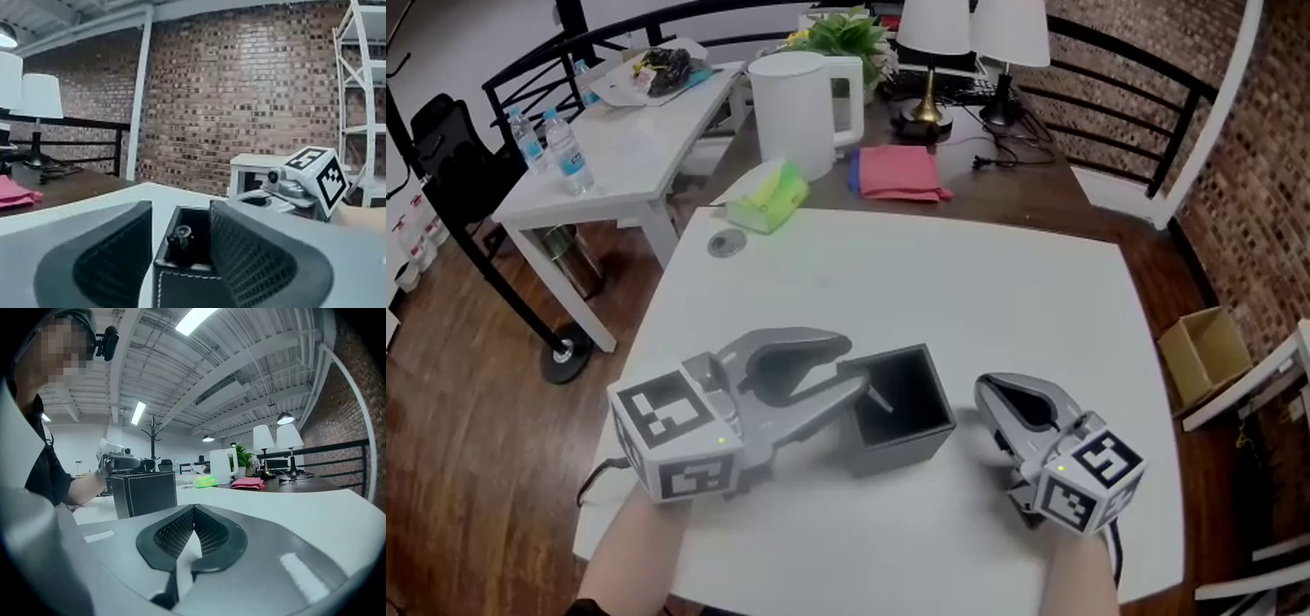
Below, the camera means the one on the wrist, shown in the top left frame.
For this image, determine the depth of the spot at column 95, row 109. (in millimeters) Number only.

2858

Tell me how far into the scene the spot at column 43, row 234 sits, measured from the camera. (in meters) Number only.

0.065

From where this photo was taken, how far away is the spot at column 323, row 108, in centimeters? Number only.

174.4

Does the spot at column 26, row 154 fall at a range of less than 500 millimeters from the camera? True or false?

false

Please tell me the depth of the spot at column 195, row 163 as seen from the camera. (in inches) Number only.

90.3

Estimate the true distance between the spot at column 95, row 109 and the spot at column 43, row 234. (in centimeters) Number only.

321.7

